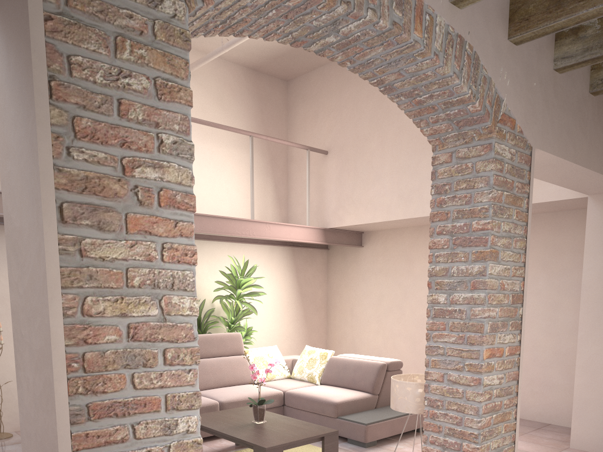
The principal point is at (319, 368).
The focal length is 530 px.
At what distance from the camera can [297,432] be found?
4041 millimetres

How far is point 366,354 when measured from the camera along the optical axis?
7.65 meters

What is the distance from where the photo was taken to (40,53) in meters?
1.33

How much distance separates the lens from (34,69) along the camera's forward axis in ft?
4.34

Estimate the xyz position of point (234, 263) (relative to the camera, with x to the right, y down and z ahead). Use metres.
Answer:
(-1.01, -1.23, 6.28)

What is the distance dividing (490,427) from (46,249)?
249 centimetres

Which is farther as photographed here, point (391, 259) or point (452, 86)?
point (391, 259)

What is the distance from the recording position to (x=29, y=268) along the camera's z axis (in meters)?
1.49

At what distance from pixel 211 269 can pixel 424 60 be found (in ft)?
15.4

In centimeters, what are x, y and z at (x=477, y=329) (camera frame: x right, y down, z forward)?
(88, -21, 296)

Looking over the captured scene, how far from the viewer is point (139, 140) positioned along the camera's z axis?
1.52 m

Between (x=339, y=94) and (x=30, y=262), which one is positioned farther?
(x=339, y=94)

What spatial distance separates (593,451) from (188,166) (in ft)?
14.5

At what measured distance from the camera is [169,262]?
163 cm

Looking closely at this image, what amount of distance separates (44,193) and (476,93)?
2.15 m

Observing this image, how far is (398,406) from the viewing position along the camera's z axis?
3504mm

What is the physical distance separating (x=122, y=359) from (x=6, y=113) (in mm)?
768

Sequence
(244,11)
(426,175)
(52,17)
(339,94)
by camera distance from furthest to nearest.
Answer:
(339,94)
(426,175)
(244,11)
(52,17)

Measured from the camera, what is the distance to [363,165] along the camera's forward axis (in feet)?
21.2

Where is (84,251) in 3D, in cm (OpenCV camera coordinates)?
(-64, -32, 145)

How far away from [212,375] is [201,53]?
156 inches

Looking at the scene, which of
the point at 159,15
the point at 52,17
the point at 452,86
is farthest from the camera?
the point at 452,86

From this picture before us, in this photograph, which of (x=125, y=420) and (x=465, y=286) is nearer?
(x=125, y=420)
